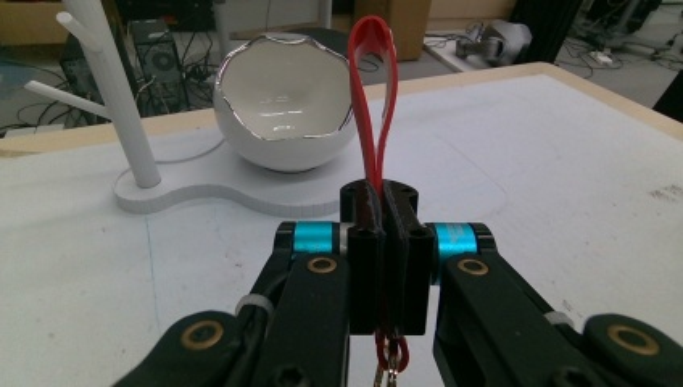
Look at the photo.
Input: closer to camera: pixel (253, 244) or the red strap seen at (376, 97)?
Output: pixel (253, 244)
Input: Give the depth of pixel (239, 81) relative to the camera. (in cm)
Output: 33.2
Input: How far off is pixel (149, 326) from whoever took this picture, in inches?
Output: 9.0
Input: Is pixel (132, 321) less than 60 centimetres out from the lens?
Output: yes
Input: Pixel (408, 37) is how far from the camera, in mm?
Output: 2315
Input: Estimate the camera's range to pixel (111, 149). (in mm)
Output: 366
